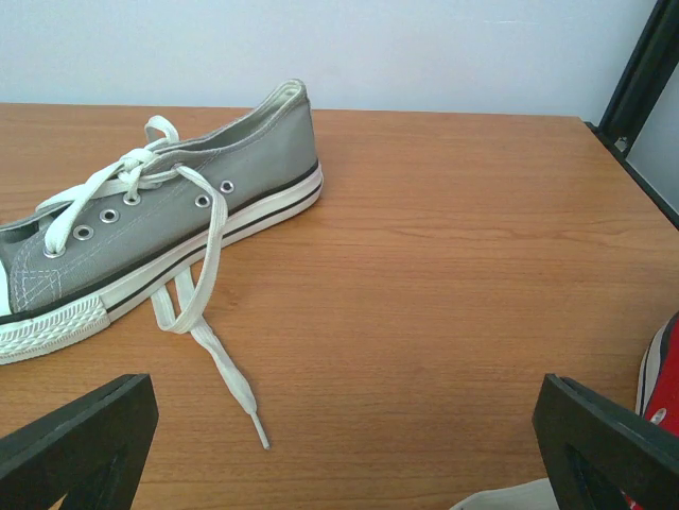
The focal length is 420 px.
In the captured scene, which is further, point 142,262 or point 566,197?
point 566,197

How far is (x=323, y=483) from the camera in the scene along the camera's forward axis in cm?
16.9

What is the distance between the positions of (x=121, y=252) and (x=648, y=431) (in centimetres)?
22.4

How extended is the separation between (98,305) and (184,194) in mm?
73

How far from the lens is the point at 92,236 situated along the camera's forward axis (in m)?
0.210

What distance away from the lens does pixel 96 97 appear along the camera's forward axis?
446 millimetres

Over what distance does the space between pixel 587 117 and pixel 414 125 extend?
0.666 feet

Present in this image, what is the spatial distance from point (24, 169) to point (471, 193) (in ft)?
1.205

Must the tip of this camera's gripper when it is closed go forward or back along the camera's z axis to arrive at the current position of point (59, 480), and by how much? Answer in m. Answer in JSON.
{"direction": "back", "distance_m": 0.030}

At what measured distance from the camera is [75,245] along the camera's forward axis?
0.206m

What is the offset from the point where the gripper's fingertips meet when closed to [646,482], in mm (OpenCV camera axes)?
(45, 0, -34)

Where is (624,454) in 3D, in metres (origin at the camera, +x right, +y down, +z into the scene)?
(0.046, 0.032, 0.066)

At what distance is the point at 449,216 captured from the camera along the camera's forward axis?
0.993 ft

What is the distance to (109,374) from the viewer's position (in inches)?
8.03

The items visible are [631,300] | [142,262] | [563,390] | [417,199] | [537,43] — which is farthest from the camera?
[537,43]

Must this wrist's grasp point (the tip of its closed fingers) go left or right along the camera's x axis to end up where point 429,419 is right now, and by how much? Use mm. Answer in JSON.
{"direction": "right", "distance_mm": 40}

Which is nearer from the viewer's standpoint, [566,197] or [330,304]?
[330,304]

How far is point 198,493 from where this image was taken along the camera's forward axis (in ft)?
0.542

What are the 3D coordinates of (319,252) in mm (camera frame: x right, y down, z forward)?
(-13, -1, 272)

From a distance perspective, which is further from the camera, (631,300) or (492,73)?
(492,73)

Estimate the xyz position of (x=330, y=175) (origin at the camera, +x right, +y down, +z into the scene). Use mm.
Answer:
(-8, -64, 341)

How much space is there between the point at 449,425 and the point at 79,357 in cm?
18.6

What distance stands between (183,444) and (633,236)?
12.27 inches

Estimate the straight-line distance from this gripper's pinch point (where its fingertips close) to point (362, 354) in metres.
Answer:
0.122

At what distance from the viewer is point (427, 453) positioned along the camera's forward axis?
17.9cm

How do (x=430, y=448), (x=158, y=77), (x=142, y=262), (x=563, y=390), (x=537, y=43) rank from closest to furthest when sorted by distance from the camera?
(x=563, y=390)
(x=430, y=448)
(x=142, y=262)
(x=537, y=43)
(x=158, y=77)

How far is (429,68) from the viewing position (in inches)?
16.49
